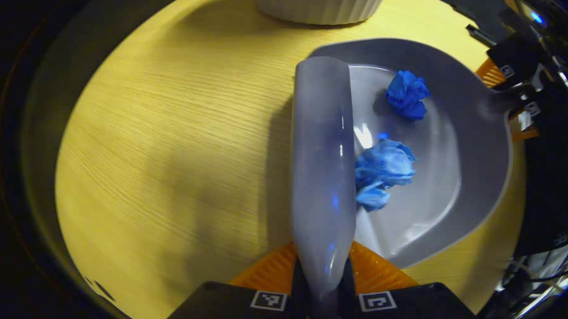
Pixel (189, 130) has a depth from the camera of 0.187 metres.
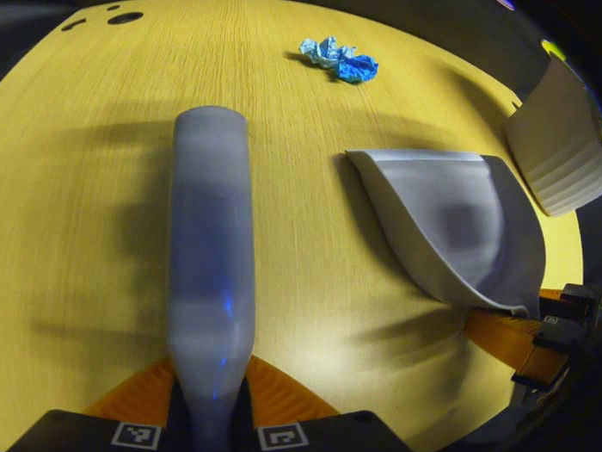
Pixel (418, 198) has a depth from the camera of 0.217 metres.
